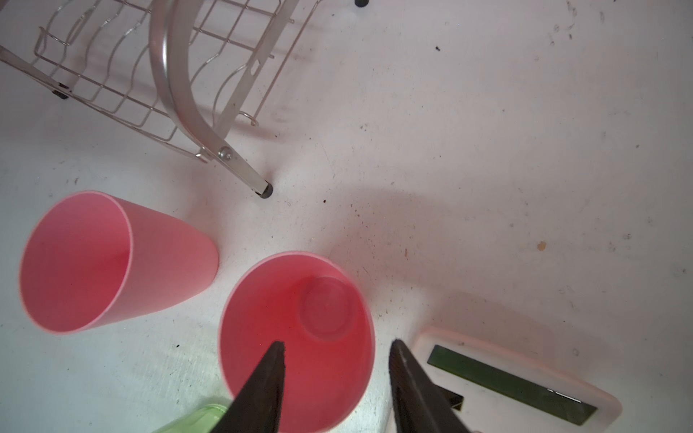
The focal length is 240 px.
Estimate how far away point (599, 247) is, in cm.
19.6
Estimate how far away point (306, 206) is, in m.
0.238
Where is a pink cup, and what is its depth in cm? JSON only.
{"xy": [114, 260], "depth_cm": 19.6}
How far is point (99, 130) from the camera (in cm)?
29.4
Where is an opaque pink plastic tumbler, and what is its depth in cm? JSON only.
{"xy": [328, 329], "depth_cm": 20.8}
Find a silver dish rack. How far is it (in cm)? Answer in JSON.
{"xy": [75, 39], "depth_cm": 32.8}
